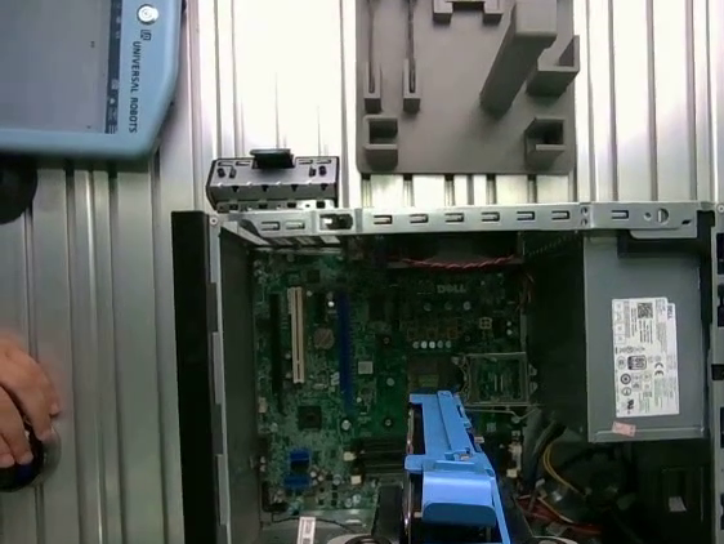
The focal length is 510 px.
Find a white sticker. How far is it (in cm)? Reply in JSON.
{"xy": [646, 351], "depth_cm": 33.2}
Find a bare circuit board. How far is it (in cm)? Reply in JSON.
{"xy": [356, 335], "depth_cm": 46.6}
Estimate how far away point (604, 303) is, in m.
0.332
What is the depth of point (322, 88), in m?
0.482
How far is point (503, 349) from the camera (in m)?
0.468
